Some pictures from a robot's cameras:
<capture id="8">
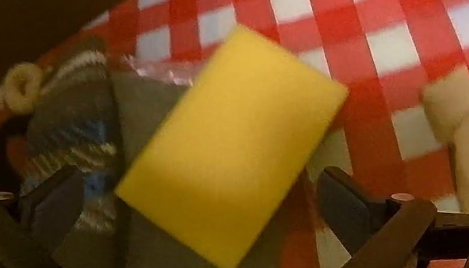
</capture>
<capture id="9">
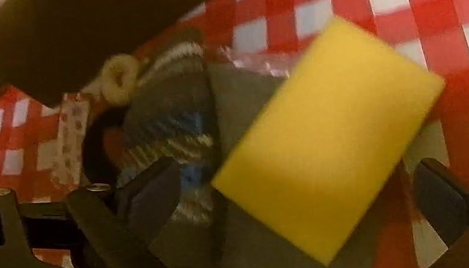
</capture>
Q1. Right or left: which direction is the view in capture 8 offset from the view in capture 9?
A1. right

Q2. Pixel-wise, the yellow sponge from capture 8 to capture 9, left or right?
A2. right

